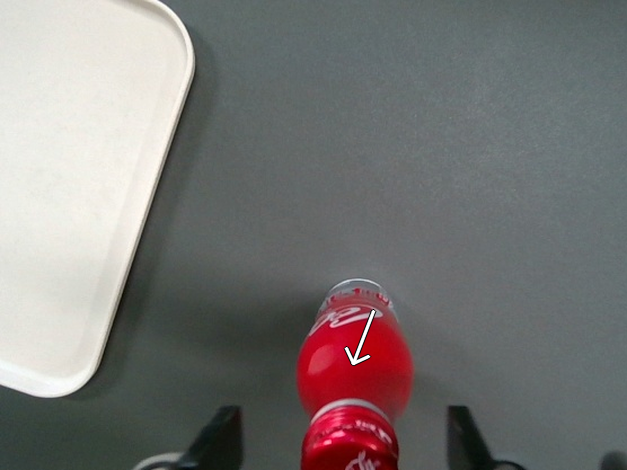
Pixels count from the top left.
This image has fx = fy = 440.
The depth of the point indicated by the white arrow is 14.5 cm.
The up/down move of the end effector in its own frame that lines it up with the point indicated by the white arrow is 2.4 cm up.
